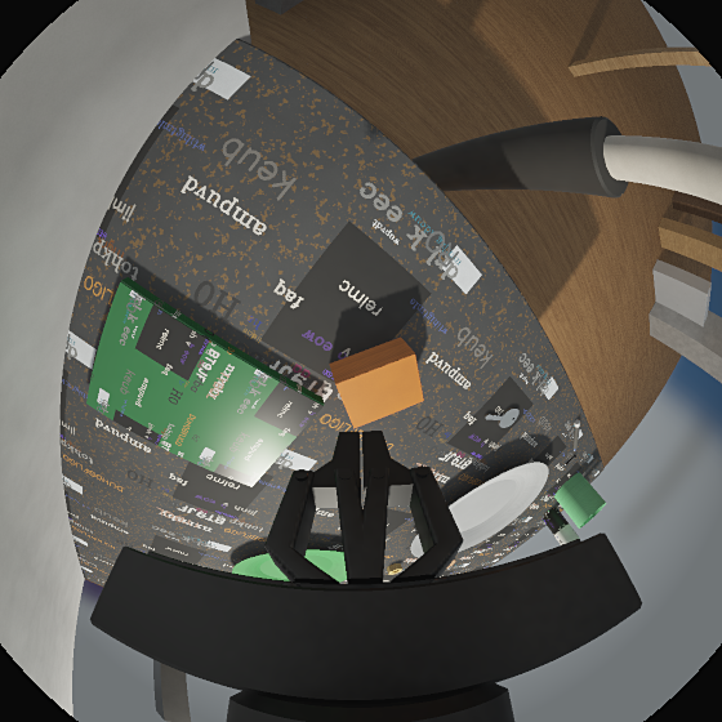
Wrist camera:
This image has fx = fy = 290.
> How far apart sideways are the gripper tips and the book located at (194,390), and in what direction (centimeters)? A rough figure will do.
Probably 12 cm left.
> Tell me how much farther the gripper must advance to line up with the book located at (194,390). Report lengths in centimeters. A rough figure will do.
6 cm forward.
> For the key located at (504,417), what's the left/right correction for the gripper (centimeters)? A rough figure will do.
Just about 17 cm right.
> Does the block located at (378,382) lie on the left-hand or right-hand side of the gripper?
Right, that's it.
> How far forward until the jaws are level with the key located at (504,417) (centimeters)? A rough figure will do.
The key located at (504,417): 14 cm.
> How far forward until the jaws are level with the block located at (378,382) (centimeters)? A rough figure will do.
Around 8 cm forward.
